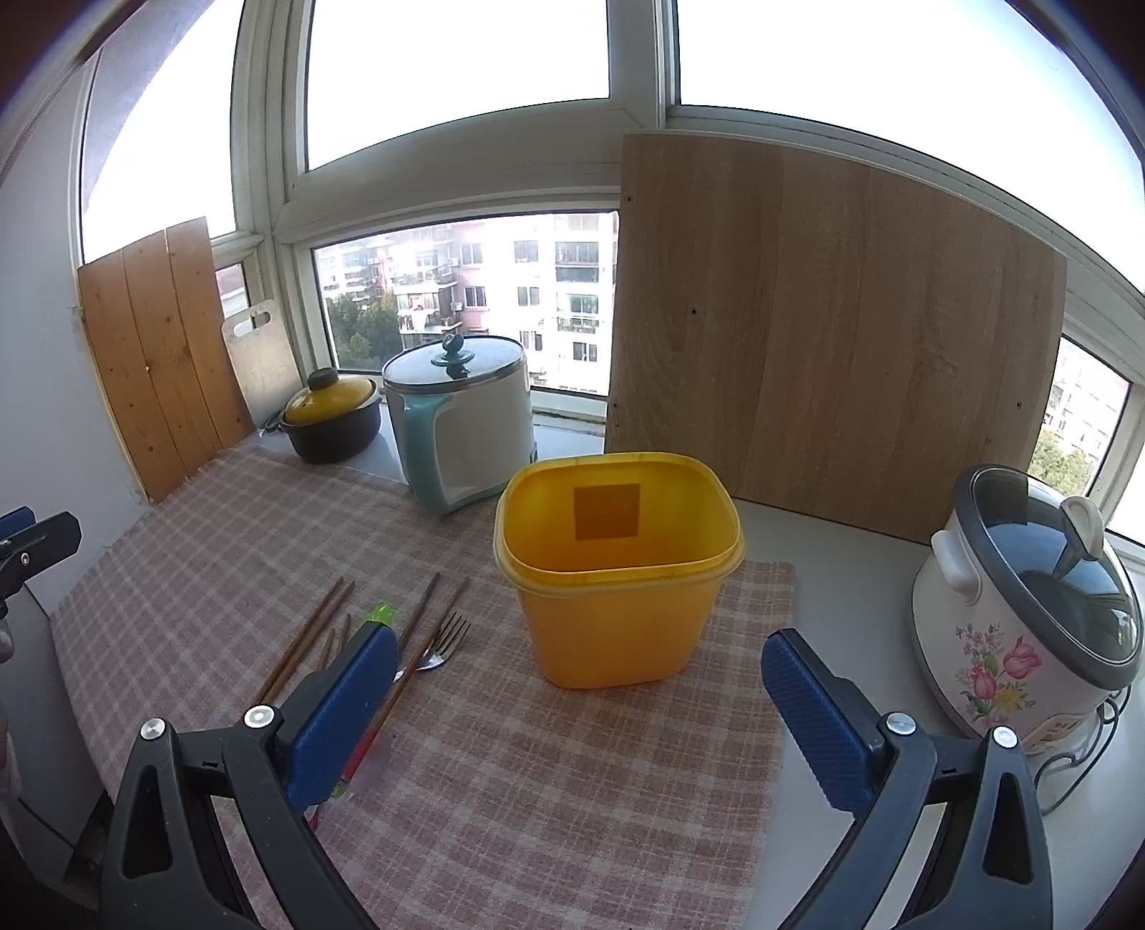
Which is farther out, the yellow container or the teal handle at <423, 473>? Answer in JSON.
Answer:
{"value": "teal handle"}
